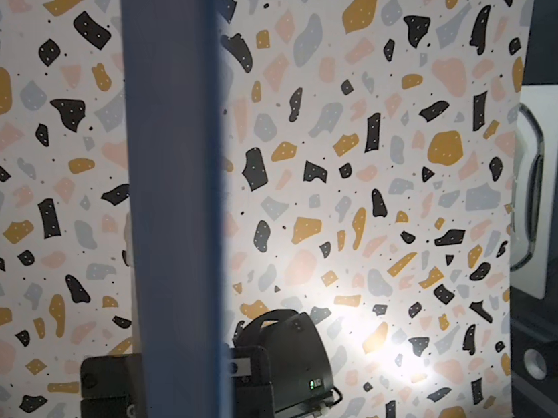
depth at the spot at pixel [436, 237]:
82.2 cm
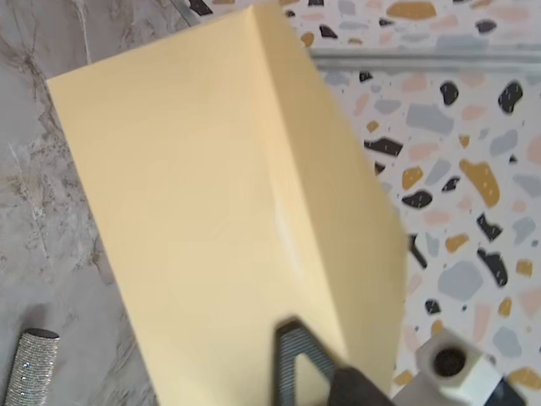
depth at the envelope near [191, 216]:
21.4 cm
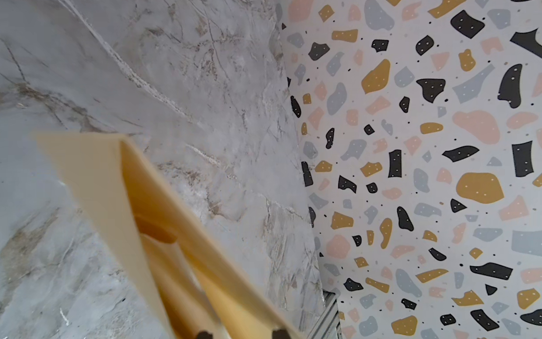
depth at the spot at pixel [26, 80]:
24.3 cm
